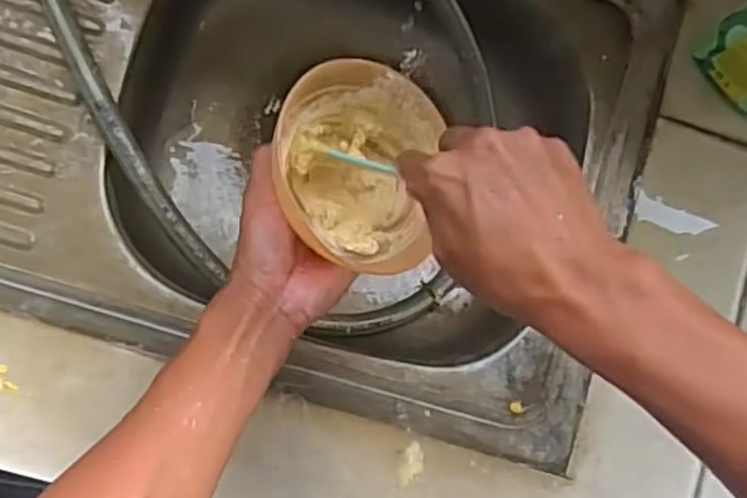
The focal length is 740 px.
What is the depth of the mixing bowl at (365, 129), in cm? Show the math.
Edge pixels: (357, 58), (357, 274)
Physical span ≈ 14.3 cm
Apparent span = 274 - 58 = 216 px
Depth = focal length · physical span / apparent span = 740 · 14.3 / 216 = 49.0 cm
